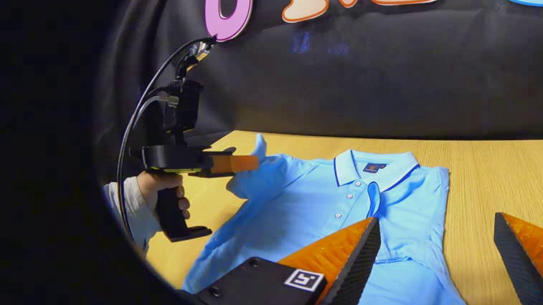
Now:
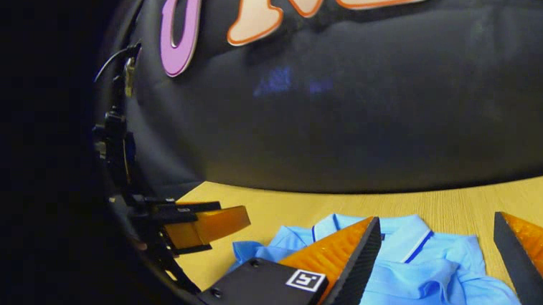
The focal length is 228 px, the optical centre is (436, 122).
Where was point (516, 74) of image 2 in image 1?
[494, 60]
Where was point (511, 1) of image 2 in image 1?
[497, 6]
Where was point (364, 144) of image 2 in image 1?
[380, 100]
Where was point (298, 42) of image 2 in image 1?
[339, 24]
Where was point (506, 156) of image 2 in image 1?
[482, 120]
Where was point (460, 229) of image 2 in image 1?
[439, 164]
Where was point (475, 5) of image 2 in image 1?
[469, 8]
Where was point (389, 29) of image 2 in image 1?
[405, 22]
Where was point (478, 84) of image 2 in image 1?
[464, 64]
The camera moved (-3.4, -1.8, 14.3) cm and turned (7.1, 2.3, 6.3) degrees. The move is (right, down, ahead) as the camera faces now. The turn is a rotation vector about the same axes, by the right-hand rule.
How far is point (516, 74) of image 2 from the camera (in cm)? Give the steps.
Match in image 1: (494, 60)
Lens distortion: too large to triangulate
Depth by eye ≈ 32.8 cm
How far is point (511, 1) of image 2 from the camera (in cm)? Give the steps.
Match in image 1: (497, 6)
Lens distortion: too large to triangulate
Depth by eye ≈ 28.9 cm
